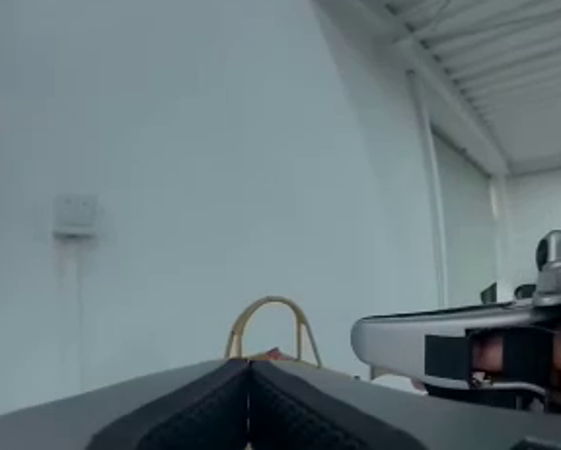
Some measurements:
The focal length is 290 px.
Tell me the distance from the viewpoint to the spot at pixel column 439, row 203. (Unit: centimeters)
187.7 cm from the camera.
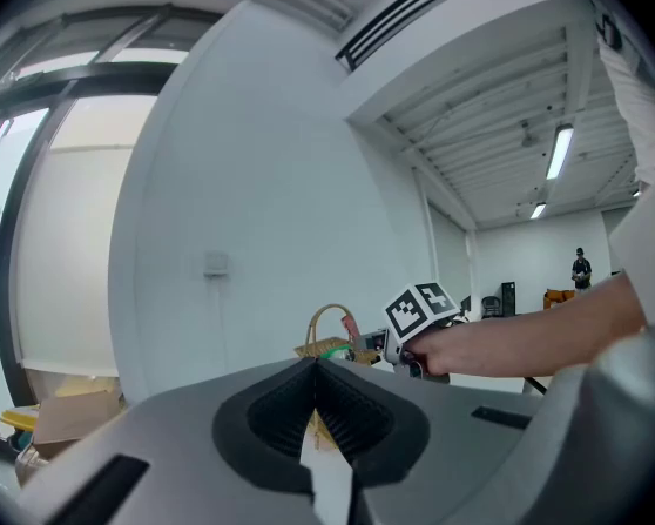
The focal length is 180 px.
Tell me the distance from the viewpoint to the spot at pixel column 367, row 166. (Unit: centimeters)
127.4 cm from the camera.
